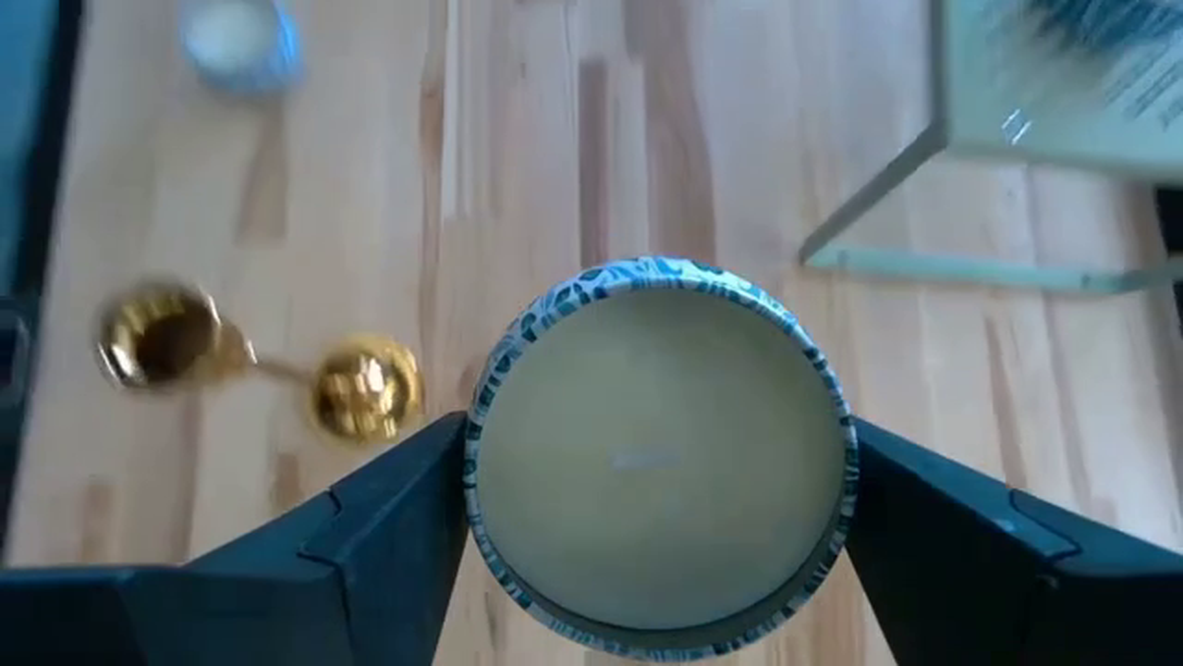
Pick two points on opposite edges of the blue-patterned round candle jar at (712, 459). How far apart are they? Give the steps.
True size ≈ 5.8 cm
Edges: (466, 459), (856, 459)
Size in the image = 856 − 466 = 390 px
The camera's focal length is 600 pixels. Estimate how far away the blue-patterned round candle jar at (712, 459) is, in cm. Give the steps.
Distance = focal length × true size ÷ size in the image = 600 × 5.8 ÷ 390 = 8.9 cm
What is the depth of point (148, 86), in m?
0.380
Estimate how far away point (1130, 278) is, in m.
0.408
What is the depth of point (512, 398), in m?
0.089
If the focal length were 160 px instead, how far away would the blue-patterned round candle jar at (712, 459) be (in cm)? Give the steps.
Distance = focal length × true size ÷ size in the image = 160 × 5.8 ÷ 390 = 2.4 cm
